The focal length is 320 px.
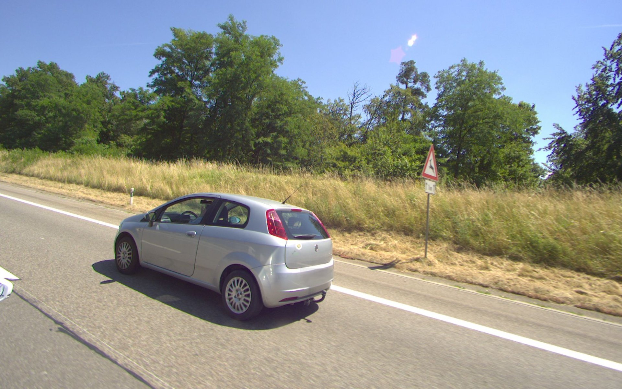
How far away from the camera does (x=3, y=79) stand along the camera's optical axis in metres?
69.7

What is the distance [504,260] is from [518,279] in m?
1.19

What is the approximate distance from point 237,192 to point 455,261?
11.0m

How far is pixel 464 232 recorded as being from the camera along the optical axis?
1022cm

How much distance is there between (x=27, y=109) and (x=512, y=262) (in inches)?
3173

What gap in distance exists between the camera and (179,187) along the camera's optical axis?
18090 mm

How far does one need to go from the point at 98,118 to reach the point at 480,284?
234ft

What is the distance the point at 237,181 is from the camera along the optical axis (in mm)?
17331

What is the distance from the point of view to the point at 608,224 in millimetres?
9518

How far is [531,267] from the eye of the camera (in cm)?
893

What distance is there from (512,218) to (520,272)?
2.06 m

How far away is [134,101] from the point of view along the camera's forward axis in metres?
34.3

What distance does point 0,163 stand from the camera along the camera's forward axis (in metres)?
35.0

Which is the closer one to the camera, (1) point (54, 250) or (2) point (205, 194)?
(1) point (54, 250)

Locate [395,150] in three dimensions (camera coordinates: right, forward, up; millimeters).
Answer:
(7935, 30586, 4835)

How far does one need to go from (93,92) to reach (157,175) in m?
53.0

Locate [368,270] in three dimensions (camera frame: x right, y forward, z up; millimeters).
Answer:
(1483, 8437, -1703)

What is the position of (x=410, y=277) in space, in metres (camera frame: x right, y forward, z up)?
(2.58, 8.37, -1.87)

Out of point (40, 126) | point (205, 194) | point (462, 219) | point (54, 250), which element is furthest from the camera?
point (40, 126)

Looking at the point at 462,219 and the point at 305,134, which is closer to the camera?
the point at 462,219

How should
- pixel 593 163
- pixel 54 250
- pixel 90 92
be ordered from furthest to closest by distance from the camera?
pixel 90 92
pixel 593 163
pixel 54 250

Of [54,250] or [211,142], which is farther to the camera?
[211,142]

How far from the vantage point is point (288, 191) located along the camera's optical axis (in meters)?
14.9
